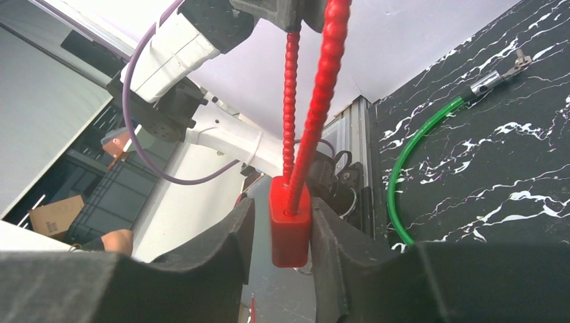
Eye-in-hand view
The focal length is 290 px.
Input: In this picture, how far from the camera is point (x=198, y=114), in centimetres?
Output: 45.2 cm
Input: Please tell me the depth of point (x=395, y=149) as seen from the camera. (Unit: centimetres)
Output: 55.4 cm
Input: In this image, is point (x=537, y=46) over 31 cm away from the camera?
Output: Yes
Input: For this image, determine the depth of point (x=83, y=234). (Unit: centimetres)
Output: 199.9 cm
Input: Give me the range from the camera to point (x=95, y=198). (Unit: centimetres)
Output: 211.6 cm
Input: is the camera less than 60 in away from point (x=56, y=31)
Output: No
